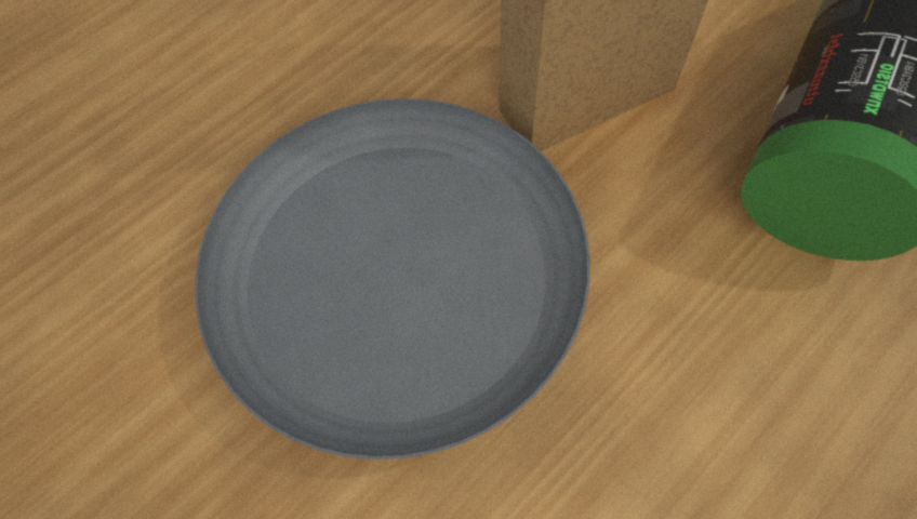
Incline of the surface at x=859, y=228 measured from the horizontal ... 90 deg
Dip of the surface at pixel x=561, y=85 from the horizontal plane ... 90 deg
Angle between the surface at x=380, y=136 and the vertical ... 55 deg
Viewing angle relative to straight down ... 25 deg
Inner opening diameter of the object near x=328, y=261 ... 6.1 inches
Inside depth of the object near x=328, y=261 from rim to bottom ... 0.6 inches
